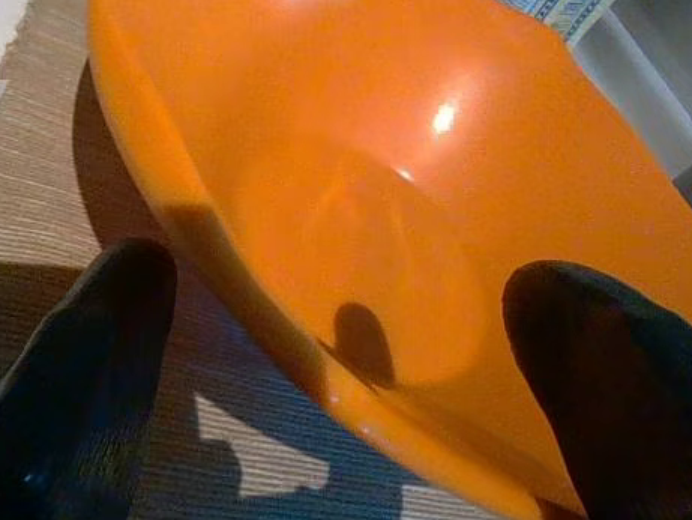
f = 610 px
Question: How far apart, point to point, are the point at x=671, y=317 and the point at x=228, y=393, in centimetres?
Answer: About 8.7 centimeters.

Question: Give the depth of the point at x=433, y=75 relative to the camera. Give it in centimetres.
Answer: 20.9 centimeters, roughly.

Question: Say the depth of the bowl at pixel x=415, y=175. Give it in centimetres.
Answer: Maybe 21.0 centimeters.

